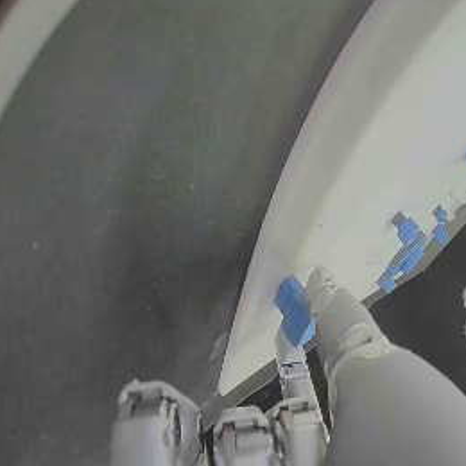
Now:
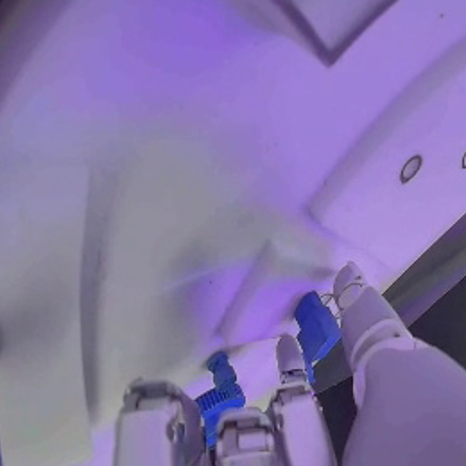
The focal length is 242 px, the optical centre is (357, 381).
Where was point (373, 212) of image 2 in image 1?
out of view
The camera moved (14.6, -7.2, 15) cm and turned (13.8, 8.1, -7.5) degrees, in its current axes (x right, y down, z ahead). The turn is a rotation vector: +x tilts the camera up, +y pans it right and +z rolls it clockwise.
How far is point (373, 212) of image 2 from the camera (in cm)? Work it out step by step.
In image 1: out of view, so can't triangulate
Depth by eye ≈ 10.6 cm
